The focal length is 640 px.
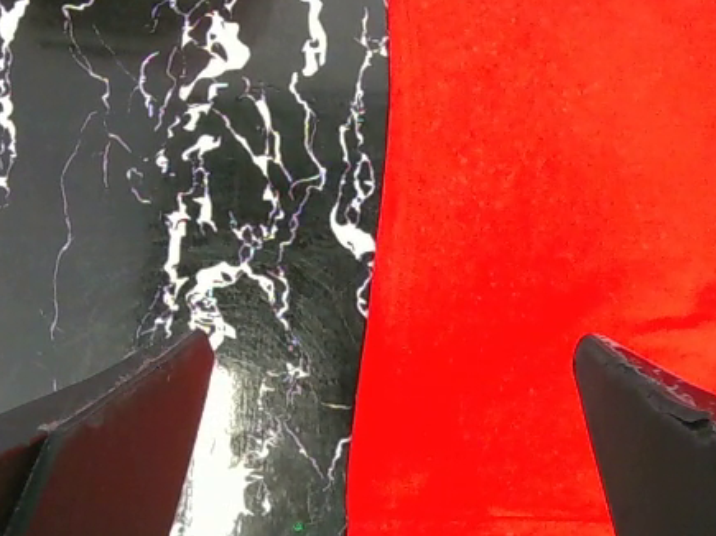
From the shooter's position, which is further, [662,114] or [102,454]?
[662,114]

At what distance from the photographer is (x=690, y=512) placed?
3.62 inches

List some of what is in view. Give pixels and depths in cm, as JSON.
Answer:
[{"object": "red t-shirt", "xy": [646, 168], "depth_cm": 38.2}]

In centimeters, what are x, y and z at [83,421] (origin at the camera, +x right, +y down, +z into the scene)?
(-3.9, 2.2, 9.5)

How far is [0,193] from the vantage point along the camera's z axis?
369 millimetres

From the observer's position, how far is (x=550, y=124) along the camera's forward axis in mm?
385

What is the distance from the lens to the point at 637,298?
1.204 feet

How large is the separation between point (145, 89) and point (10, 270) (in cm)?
12.6

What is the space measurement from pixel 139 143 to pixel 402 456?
23.1 centimetres

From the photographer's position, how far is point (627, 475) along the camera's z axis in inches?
4.60

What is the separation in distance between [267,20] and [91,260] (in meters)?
0.175

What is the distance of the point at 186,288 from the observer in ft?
1.188

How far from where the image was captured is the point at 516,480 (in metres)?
0.347

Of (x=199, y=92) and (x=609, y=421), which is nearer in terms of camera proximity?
(x=609, y=421)

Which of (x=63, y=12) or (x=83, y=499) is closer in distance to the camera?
(x=83, y=499)

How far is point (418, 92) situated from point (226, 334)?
18.2cm

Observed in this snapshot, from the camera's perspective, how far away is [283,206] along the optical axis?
372 millimetres

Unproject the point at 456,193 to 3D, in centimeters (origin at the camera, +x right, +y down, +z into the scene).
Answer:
(5.8, -4.4, 37.6)
